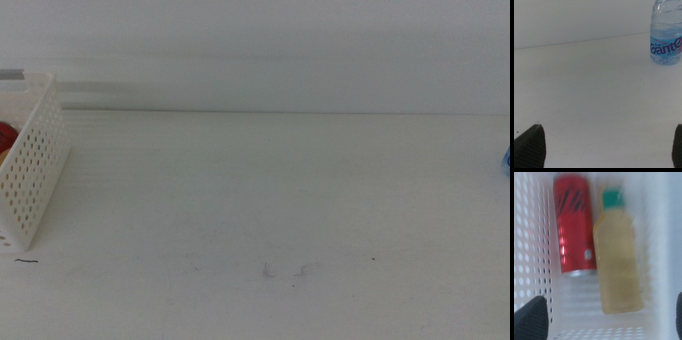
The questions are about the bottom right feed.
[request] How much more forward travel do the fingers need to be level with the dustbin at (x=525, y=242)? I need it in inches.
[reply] ~6.6 in.
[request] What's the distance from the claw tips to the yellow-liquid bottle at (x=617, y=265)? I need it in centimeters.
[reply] ~15.5 cm.
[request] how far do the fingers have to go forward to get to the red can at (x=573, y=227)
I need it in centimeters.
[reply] ~18.3 cm.
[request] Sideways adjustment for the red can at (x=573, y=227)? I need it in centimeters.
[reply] Left 4.6 cm.
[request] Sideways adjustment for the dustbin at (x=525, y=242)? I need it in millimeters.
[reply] Left 108 mm.
